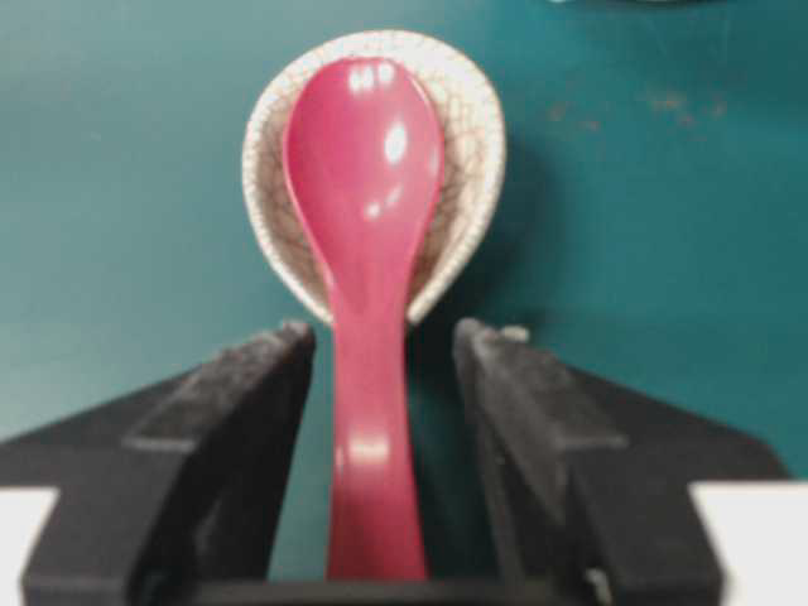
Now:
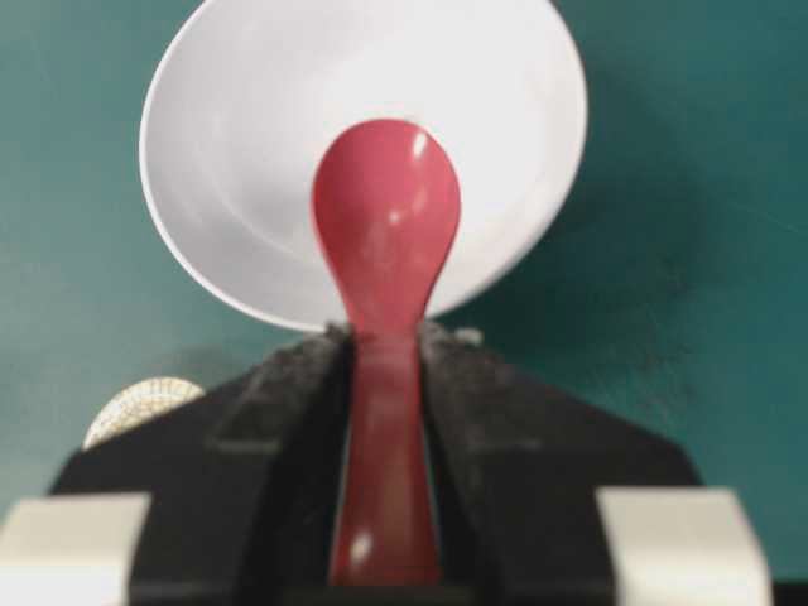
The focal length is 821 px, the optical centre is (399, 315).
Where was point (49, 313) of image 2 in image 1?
[191, 37]
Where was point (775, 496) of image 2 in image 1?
out of view
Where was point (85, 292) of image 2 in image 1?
[240, 18]
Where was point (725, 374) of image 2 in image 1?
out of view
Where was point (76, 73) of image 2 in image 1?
out of view
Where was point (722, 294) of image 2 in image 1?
out of view
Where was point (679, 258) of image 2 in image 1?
out of view
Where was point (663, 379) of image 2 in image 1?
out of view
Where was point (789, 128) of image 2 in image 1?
out of view
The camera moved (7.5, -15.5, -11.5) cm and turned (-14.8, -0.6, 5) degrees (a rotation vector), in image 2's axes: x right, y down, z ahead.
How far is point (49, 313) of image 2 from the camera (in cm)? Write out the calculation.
Match in image 1: (191, 37)
Lens distortion: small
Corrected for the turn = (191, 37) rotated by (14.8, 0.6, -5) degrees = (137, -204)
Parallax in y = -204 − 313 = -517 px
Pixels from centre = -204 − 315 = -519 px
Depth = (focal length × move down − pixels from centre × move ahead) ÷ parallax = (821 × (-15.5) − (-519) × (-11.5)) ÷ (-517) = (-12725.5 − 5968.5) ÷ (-517) = -18694 ÷ (-517) = 36.2 cm
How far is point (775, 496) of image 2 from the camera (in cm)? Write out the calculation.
Match in image 1: out of view, so can't triangulate
Depth ≈ 29.5 cm
